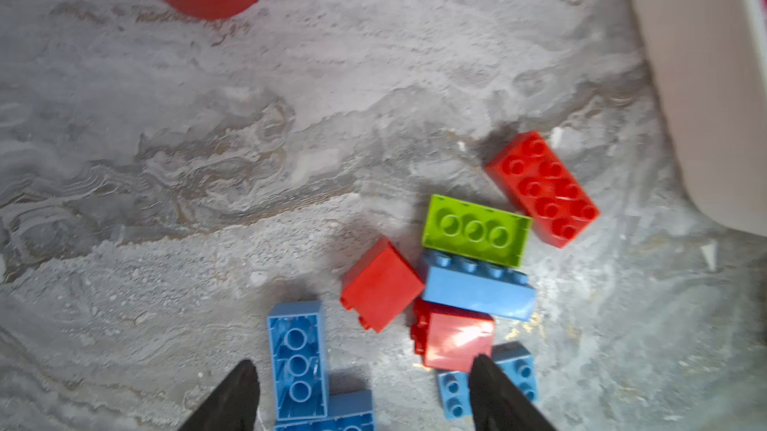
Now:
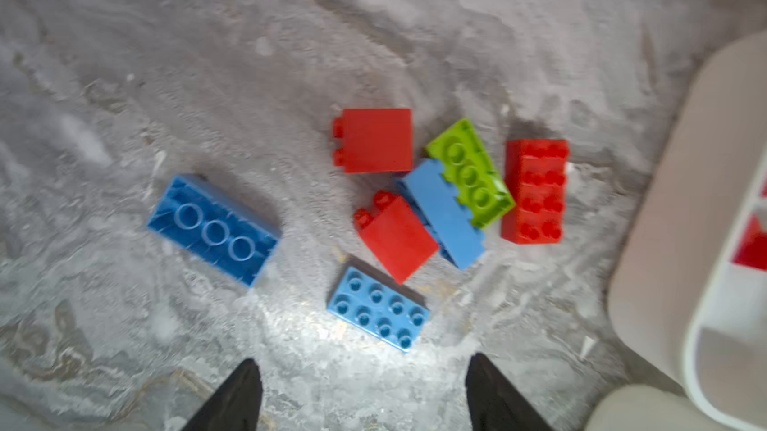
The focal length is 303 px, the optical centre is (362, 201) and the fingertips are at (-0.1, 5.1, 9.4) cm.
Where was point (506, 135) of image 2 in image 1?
[479, 163]
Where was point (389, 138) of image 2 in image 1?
[388, 278]
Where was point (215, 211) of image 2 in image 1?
[317, 425]
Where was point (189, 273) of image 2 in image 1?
out of view
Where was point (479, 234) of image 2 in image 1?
[519, 278]
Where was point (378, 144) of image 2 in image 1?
[383, 290]
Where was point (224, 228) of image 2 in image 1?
out of view
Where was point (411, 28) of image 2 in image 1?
[340, 165]
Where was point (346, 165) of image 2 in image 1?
[373, 326]
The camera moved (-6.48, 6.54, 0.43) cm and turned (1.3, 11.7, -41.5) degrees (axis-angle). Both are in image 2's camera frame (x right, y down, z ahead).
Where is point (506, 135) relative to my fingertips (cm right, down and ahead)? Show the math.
In image 1: (479, 163)
Lens distortion: small
Without the rotation = (479, 163) rotated by (-1.3, -11.7, 41.5) degrees = (411, 233)
Disparity in y = 233 - 135 = 98 px
Pixels from centre = 233 - 201 = 32 px
Depth = (focal length × move down - pixels from centre × move ahead) / disparity = (303 × 6.54 - 32 × 0.43) / 98 = (1981.62 - 13.76) / 98 = 1967.86 / 98 = 20.1 cm
Right of the camera ≈ 9.6 cm
Down from the camera ≈ -4.1 cm
From the fingertips = (right, down, depth) - fingertips = (9.6, -4.1, 20.1) - (-0.1, 5.1, 9.4) = (9.7, -9.2, 10.7) cm
Between the fingers? no
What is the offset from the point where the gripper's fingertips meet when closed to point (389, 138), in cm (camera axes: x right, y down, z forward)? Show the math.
In image 1: (388, 278)
Lens distortion: small
Without the rotation = (388, 278) rotated by (-1.3, -11.7, 41.5) degrees = (269, 262)
Disparity in y = 262 - 138 = 124 px
Pixels from centre = 262 - 201 = 61 px
Depth = (focal length × move down - pixels from centre × move ahead) / disparity = (303 × 6.54 - 61 × 0.43) / 124 = (1981.62 - 26.23) / 124 = 1955.39 / 124 = 15.8 cm
Right of the camera ≈ 1.4 cm
Down from the camera ≈ -3.1 cm
From the fingertips = (right, down, depth) - fingertips = (1.4, -3.1, 15.8) - (-0.1, 5.1, 9.4) = (1.5, -8.2, 6.4) cm
Between the fingers? no
